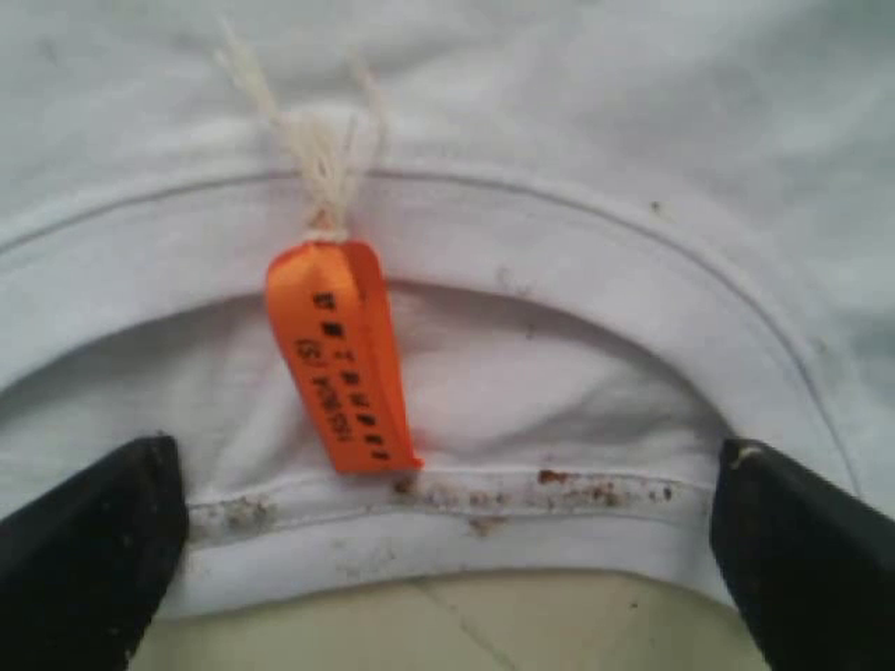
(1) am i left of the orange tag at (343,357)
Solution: No
